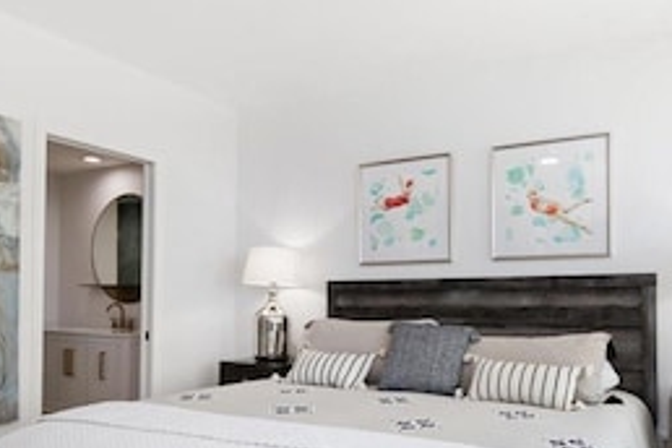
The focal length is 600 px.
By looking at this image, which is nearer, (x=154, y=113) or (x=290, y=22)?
(x=290, y=22)

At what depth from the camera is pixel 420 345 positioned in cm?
271

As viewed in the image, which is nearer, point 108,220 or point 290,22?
point 290,22

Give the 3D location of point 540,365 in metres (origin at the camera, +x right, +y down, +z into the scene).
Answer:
(0.88, 0.61, 2.38)

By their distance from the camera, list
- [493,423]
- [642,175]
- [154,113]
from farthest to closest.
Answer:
[154,113] → [642,175] → [493,423]

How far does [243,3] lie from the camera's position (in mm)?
3003

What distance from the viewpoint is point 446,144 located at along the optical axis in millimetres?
3578

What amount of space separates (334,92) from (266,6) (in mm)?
1113

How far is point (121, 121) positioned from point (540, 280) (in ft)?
8.45

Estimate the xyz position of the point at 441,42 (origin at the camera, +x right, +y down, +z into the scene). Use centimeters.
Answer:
(59, -93, 328)

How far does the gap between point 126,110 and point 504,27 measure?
7.27 feet

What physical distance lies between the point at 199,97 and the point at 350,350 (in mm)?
2171

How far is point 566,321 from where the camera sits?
2.88 m

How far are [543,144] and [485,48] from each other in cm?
60

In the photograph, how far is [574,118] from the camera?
316cm

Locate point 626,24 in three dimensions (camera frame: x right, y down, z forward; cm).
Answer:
(144, -95, 292)

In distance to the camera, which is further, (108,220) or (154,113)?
(108,220)

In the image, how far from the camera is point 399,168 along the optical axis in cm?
371

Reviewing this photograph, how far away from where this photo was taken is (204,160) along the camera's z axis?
429 centimetres

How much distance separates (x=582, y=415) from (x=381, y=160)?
217cm

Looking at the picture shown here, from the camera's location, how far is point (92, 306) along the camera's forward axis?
18.1 ft

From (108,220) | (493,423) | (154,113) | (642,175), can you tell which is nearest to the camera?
(493,423)

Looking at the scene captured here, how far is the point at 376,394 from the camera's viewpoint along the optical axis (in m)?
2.54
